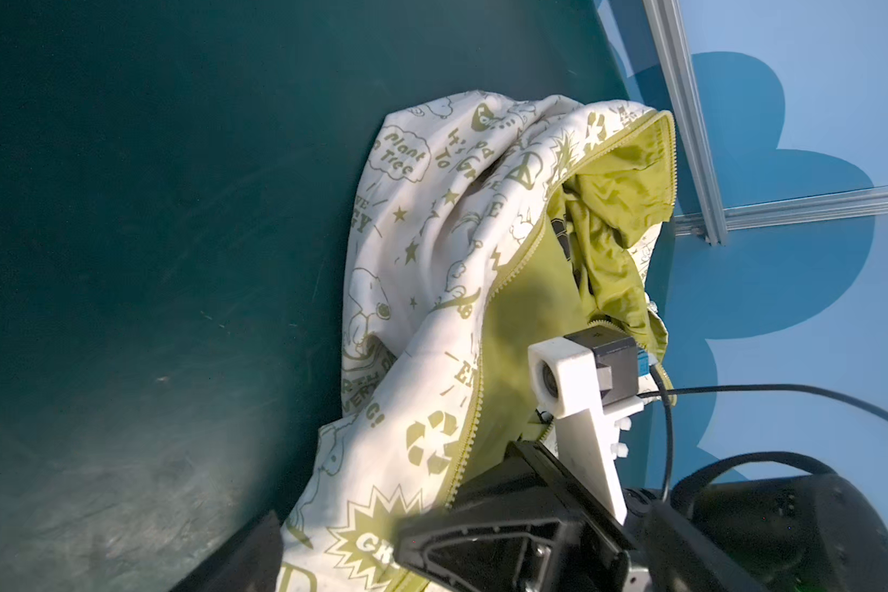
1. How far ahead along the tool axis is the zipper at (x=648, y=118) from the TCP?
(A) 26.9 cm
(B) 39.8 cm
A
2. how far to strafe and how far to raise or lower to aim at the zipper at (x=648, y=118)
(A) left 16.0 cm, down 8.8 cm
(B) right 16.0 cm, down 8.8 cm
(C) right 16.0 cm, up 8.8 cm
(D) left 16.0 cm, up 8.8 cm
C
